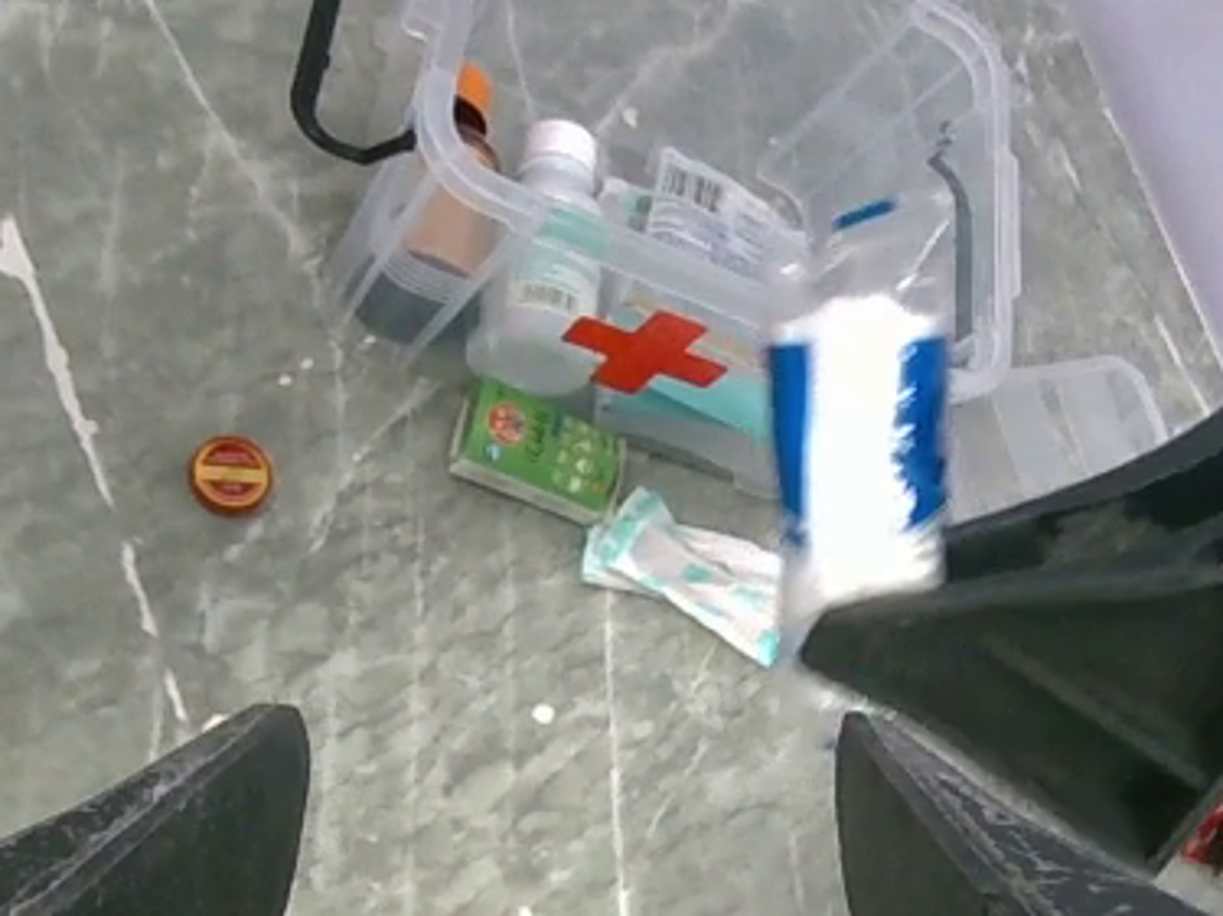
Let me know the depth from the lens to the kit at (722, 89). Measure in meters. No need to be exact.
0.56
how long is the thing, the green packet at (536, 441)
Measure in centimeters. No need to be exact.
6
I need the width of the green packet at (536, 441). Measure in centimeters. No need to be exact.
4
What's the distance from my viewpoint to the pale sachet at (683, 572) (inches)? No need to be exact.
19
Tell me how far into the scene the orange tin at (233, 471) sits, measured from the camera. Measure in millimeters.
412
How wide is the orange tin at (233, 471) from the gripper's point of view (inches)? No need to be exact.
1
